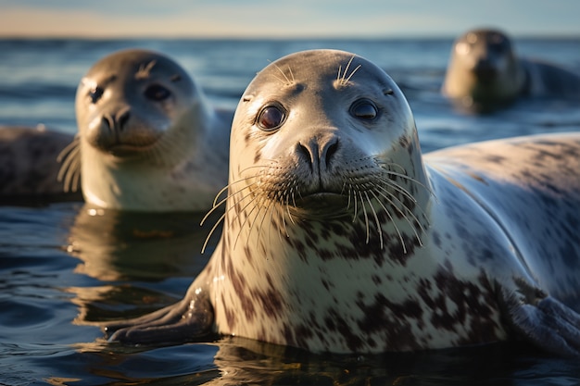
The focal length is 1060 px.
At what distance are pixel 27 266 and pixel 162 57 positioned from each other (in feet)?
7.04

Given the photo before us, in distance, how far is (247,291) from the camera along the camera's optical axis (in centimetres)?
397

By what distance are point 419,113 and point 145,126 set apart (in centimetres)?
750

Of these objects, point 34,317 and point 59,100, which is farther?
point 59,100

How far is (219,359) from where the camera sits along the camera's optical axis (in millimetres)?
3855

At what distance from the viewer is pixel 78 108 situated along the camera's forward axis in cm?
710

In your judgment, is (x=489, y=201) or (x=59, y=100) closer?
(x=489, y=201)

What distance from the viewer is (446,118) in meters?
13.2

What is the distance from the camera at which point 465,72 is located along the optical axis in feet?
51.8

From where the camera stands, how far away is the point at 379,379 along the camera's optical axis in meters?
3.60

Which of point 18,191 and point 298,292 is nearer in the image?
point 298,292

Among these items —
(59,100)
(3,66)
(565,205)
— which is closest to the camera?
(565,205)

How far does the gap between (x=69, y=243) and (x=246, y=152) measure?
105 inches

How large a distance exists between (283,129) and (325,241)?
415 millimetres

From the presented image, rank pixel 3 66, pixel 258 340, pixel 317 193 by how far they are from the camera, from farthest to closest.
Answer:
pixel 3 66 > pixel 258 340 > pixel 317 193

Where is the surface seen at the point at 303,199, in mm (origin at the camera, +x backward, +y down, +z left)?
(-3309, 20, -42)

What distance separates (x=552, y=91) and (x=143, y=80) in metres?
10.2

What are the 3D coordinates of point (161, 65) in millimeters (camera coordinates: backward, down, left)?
(-7062, -848, 851)

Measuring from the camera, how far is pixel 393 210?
3629mm

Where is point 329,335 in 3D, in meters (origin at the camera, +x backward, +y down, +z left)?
(-3.84, 0.52, -0.14)

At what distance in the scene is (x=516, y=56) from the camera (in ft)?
52.7

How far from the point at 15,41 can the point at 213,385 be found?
36.2 meters

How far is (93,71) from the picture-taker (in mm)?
6984
